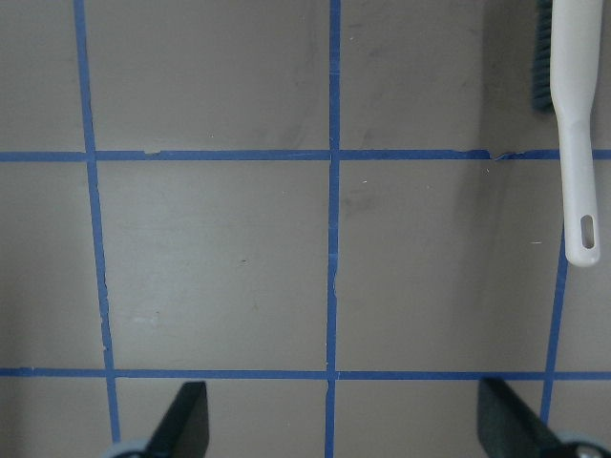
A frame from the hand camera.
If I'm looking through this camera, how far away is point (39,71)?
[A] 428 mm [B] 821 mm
A

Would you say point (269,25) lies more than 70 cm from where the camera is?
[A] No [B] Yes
A

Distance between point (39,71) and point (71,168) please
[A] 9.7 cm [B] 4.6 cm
A

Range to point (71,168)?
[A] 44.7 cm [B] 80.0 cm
A

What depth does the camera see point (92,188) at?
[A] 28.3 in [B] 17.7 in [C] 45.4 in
B

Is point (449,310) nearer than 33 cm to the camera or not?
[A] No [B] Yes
A

